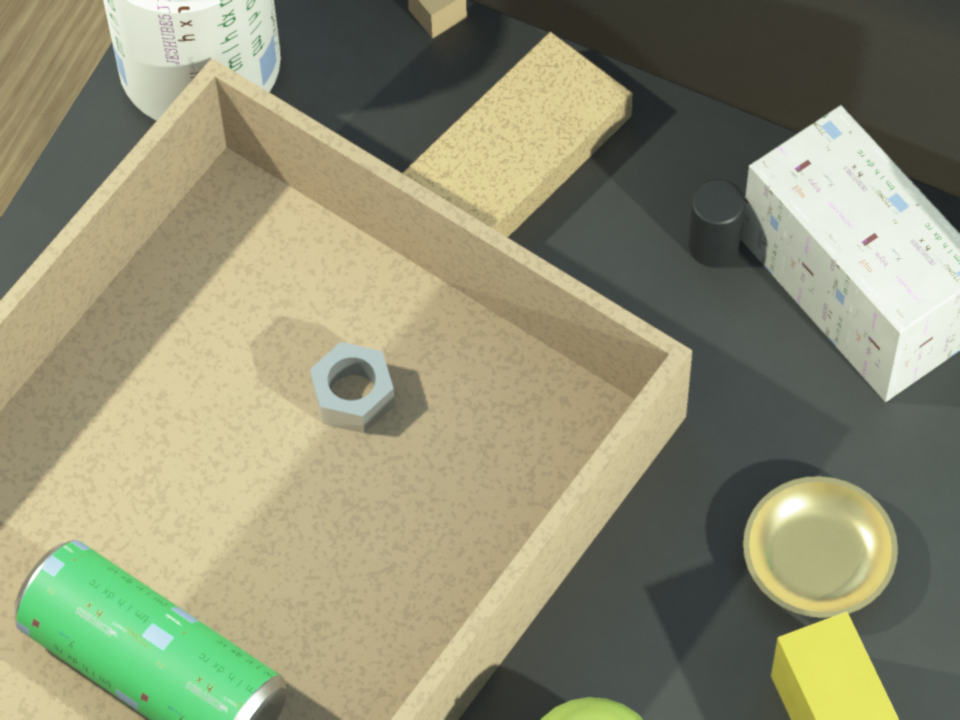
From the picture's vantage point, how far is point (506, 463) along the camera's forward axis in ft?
5.524

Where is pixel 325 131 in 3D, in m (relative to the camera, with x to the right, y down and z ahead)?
(-0.079, -0.118, 1.691)

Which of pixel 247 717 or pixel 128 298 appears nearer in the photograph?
pixel 247 717

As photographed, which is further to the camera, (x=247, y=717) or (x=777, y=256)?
(x=777, y=256)

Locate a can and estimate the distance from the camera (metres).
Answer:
(140, 642), 1.585 metres

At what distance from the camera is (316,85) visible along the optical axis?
70.56 inches

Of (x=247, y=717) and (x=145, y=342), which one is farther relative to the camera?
(x=145, y=342)

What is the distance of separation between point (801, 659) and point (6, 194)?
1373mm

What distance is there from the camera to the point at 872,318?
1650 millimetres

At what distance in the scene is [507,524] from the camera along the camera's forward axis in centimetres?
166.8

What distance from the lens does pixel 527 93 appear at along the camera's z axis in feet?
5.768

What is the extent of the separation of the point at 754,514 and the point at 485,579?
0.139 m

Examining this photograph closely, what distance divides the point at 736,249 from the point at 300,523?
27.4 centimetres

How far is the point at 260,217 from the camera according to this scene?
175.2 centimetres

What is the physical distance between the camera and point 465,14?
180.7 centimetres

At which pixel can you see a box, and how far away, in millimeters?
[858, 250], 1651 millimeters

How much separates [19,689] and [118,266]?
0.239m

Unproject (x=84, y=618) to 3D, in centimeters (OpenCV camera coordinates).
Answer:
(-19.2, 12.5, 159.3)

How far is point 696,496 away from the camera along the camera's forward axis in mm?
1677
